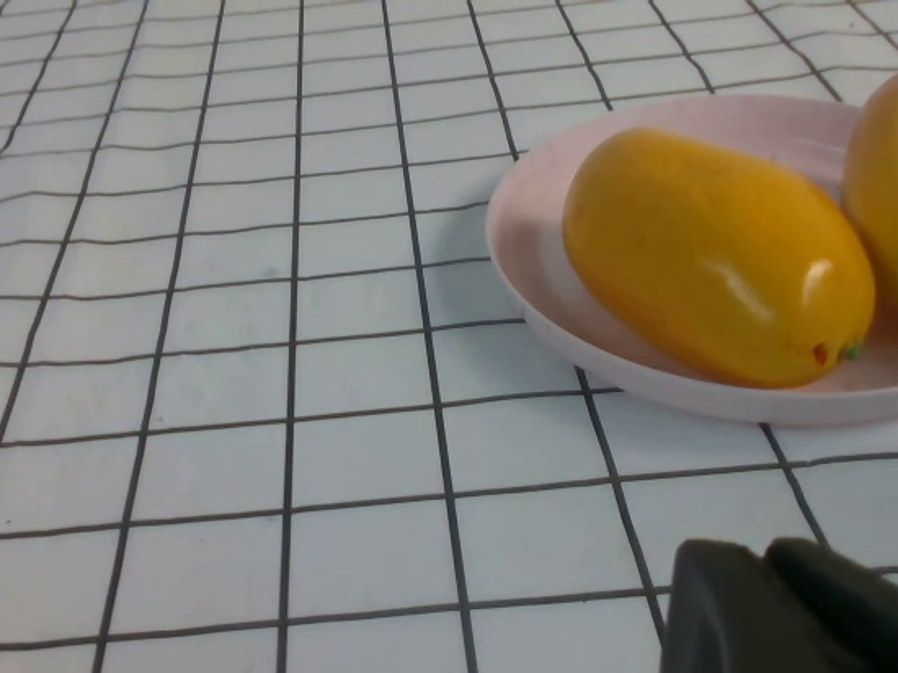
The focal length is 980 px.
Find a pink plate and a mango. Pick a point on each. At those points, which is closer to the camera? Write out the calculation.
Pink plate: at (794, 131), depth ≈ 40.0 cm
Mango: at (719, 252), depth ≈ 28.4 cm
Depths: 28.4 < 40.0
Closer to the camera: mango
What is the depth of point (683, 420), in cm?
30.2
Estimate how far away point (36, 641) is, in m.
0.271
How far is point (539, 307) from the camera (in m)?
0.342
